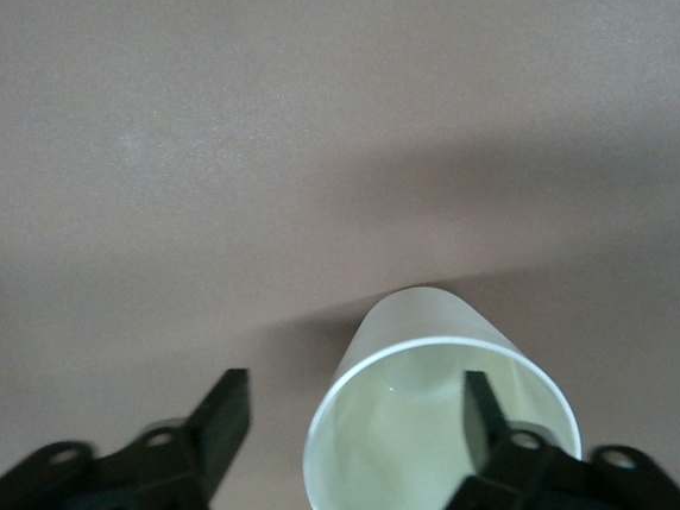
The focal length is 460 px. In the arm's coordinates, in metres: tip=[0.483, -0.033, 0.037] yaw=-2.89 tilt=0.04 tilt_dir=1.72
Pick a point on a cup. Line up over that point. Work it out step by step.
Cup: pixel (386, 447)
Where the gripper would land: (361, 354)
Gap right in the picture ≈ 0.011 m
Gap up in the picture ≈ -0.023 m
Picture right, in the arm's axes = (cos(yaw), sin(yaw)) = (cos(-2.89), sin(-2.89)) = (-0.969, -0.249)
Picture up, in the arm's axes = (-sin(yaw), cos(yaw)) = (0.249, -0.969)
Move = gap right × picture right + gap up × picture up = 0.011 × (-0.969, -0.249) + (-0.023) × (0.249, -0.969) = (-0.016, 0.020) m
New position = tip + move = (0.483, -0.033) + (-0.016, 0.020) = (0.467, -0.013) m
Distance to move = √((-0.016)² + 0.020²) = 0.026 m
Lined up before moving (within 0.02 m)? 0.026 ≥ 0.02, so no
